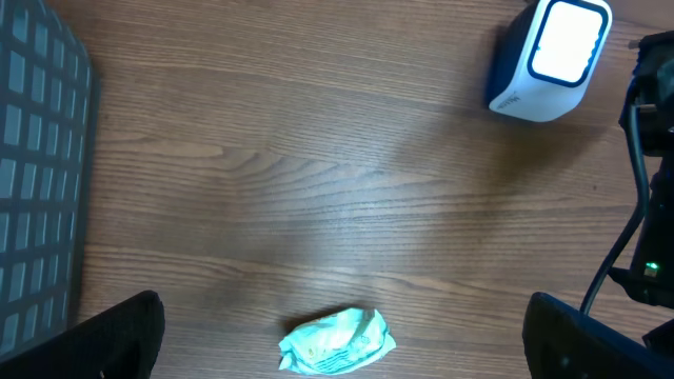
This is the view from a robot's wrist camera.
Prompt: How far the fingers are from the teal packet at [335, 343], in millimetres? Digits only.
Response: 281

